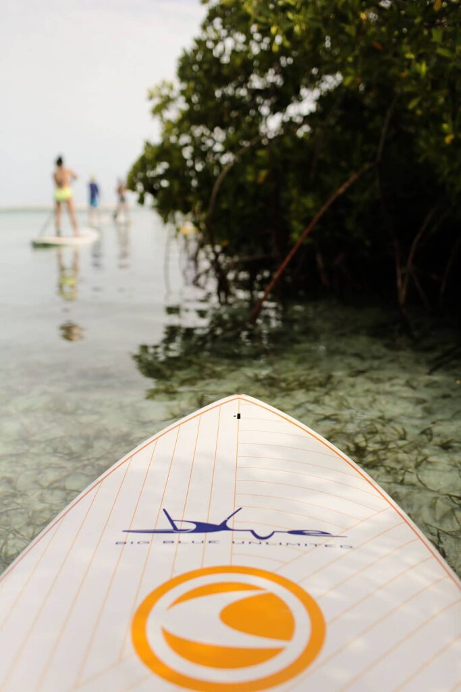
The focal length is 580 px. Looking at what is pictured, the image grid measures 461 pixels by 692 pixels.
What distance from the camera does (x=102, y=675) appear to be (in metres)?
1.15

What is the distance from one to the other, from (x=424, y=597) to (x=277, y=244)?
431cm

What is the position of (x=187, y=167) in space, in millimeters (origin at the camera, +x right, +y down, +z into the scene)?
(-424, -1779, 5750)

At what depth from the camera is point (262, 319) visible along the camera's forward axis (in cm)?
522

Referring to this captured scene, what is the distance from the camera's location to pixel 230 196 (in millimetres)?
5805

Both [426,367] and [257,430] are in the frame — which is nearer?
[257,430]

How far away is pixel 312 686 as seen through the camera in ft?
3.67

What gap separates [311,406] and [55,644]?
2024 mm

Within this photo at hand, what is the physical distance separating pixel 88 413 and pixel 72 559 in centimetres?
155

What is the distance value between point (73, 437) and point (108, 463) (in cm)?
34

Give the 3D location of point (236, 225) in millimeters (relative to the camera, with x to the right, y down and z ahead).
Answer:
(64, -1277, 6117)

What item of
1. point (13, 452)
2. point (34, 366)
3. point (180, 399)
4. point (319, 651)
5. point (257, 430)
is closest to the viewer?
point (319, 651)

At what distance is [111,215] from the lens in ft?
117

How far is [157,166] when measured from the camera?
5742 mm

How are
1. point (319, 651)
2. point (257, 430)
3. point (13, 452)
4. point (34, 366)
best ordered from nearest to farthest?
point (319, 651) < point (257, 430) < point (13, 452) < point (34, 366)

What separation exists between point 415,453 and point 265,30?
9.00 ft

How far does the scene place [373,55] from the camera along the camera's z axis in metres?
3.69

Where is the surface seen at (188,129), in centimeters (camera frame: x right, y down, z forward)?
(-41, -210, 560)

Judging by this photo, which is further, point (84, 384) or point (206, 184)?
point (206, 184)

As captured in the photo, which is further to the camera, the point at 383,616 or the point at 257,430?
the point at 257,430

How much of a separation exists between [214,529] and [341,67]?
363cm

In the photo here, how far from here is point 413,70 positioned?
3.19 meters

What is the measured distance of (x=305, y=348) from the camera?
4.20m
